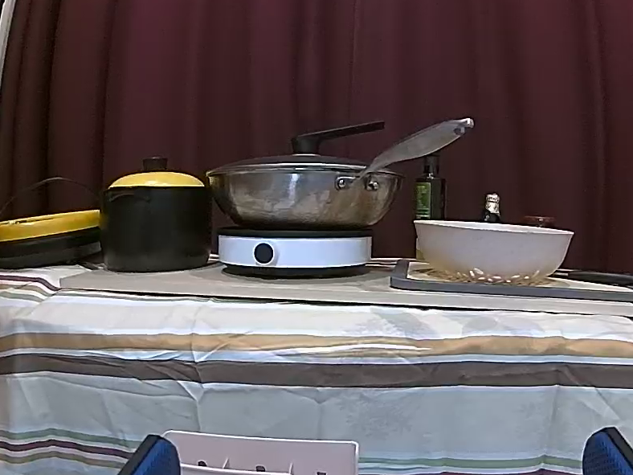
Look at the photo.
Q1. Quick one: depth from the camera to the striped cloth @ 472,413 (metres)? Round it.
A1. 0.58 m

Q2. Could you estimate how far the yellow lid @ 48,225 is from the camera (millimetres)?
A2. 743 mm

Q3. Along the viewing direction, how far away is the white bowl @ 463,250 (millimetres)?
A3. 646 mm

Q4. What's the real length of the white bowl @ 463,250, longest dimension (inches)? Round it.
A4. 8 in

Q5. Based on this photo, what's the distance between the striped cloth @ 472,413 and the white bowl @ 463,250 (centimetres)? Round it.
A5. 21 cm

